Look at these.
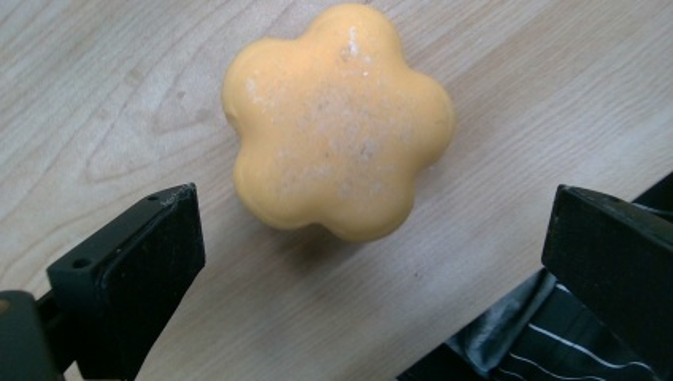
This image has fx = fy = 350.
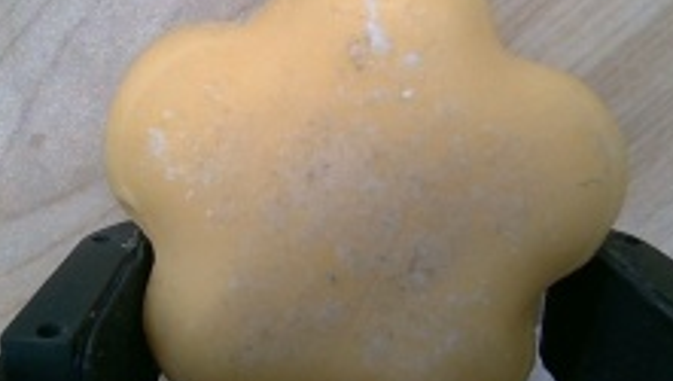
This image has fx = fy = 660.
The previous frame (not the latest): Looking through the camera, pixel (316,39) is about 8.6 cm away.
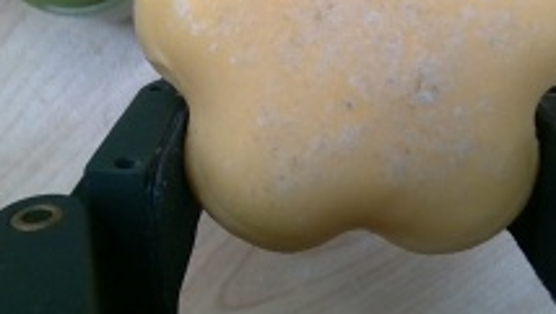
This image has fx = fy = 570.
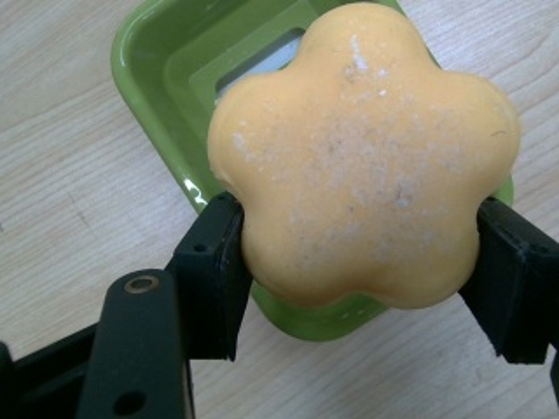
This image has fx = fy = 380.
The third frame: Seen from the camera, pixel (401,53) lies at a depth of 6.8 cm.
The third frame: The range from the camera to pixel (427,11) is 6.8 cm.
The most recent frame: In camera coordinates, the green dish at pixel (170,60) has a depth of 14.9 cm.
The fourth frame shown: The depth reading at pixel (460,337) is 15.1 cm.
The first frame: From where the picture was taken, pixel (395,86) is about 8.6 cm away.
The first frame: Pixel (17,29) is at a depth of 10.7 cm.
